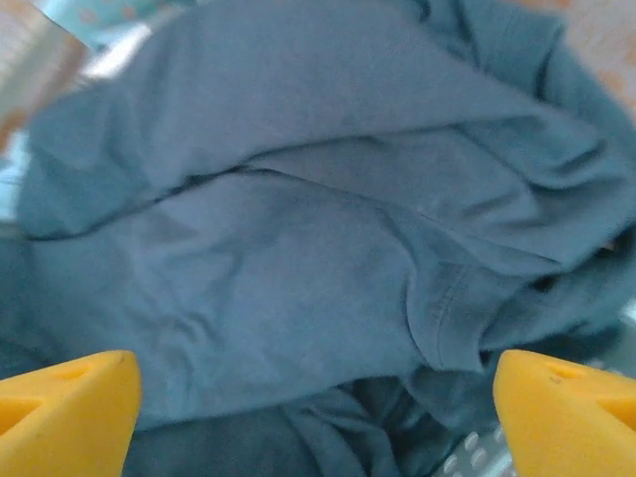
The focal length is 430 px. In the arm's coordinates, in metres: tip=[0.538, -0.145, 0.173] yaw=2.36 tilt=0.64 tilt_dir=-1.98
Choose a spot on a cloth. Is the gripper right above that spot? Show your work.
Cloth: at (336, 195)
Going straight down, the gripper lands at: (373, 320)
Gap right in the picture ≈ -0.010 m
Gap up in the picture ≈ 0.050 m
Picture right, in the arm's axes = (cos(yaw), sin(yaw)) = (cos(2.36), sin(2.36)) = (-0.710, 0.704)
Picture up, in the arm's axes = (-sin(yaw), cos(yaw)) = (-0.704, -0.710)
Move = gap right × picture right + gap up × picture up = -0.010 × (-0.710, 0.704) + 0.050 × (-0.704, -0.710) = (-0.028, -0.043) m
New position = tip + move = (0.538, -0.145) + (-0.028, -0.043) = (0.510, -0.188) m
Length of the move = √((-0.028)² + (-0.043)²) = 0.051 m
Lined up (within 0.02 m)? 0.051 ≥ 0.02, so no
